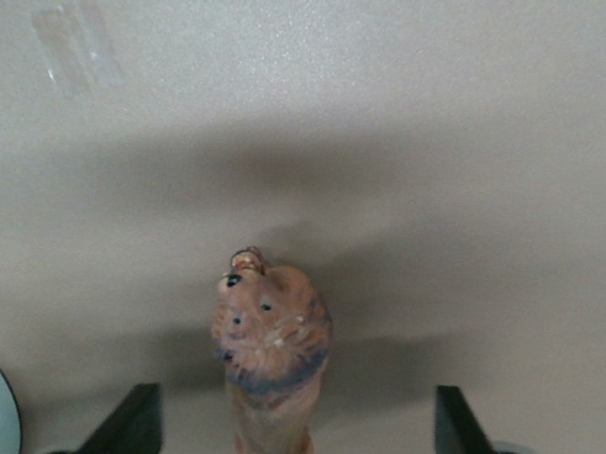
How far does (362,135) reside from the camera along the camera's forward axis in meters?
0.17

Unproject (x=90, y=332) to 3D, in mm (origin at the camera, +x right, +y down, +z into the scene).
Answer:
(-82, 41, 190)

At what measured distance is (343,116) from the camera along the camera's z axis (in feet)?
0.57

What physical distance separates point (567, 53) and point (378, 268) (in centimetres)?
10.7

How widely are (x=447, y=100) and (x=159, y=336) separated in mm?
143

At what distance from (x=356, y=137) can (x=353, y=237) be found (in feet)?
0.12

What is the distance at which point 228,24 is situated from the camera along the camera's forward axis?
164mm

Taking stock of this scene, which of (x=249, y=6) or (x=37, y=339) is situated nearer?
(x=249, y=6)

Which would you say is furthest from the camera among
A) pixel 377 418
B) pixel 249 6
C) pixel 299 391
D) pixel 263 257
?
pixel 377 418

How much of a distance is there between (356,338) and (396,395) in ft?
0.11

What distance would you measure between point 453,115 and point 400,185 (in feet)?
0.11

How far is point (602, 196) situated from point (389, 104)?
96 mm

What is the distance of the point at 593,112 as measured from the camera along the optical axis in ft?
0.58

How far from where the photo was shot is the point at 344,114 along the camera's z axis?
0.17 metres

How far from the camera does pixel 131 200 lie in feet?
0.58

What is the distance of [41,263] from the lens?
0.18 meters

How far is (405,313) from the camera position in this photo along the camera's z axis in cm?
19.4

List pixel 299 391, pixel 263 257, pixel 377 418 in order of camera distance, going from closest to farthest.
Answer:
pixel 299 391 < pixel 263 257 < pixel 377 418

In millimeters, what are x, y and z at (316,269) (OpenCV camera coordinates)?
(5, 16, 187)

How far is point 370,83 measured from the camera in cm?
17.0

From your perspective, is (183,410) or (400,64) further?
(183,410)

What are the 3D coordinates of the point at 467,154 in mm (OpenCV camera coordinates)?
(63, -28, 178)
